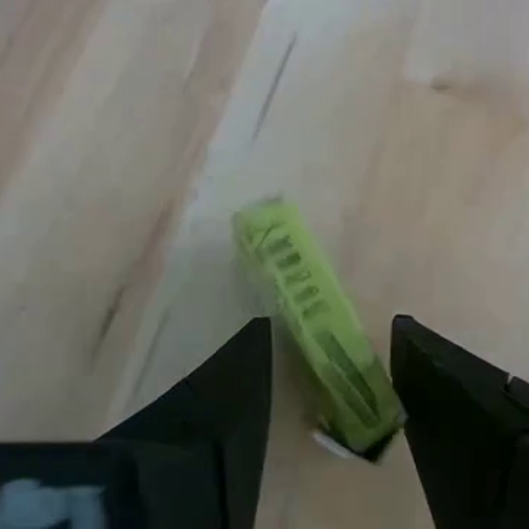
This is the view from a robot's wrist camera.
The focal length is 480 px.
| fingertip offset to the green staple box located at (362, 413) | right 0.1 in, down 0.0 in and back 0.9 in |
